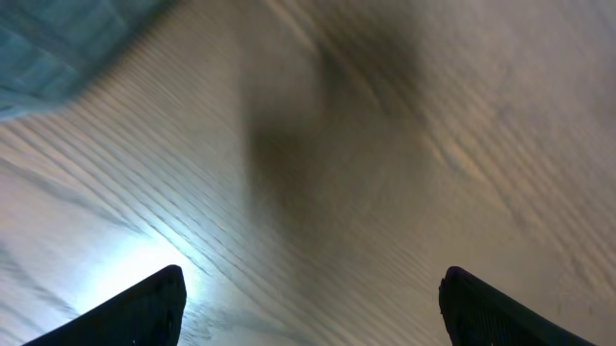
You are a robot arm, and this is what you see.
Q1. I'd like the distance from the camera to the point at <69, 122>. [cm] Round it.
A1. 21 cm

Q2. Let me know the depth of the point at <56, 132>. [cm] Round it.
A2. 20 cm

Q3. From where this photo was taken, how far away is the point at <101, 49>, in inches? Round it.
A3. 8 in

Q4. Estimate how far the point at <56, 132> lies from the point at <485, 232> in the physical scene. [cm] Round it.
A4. 34 cm

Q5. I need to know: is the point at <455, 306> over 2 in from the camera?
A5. yes

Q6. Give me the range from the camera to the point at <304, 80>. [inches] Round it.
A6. 9 in

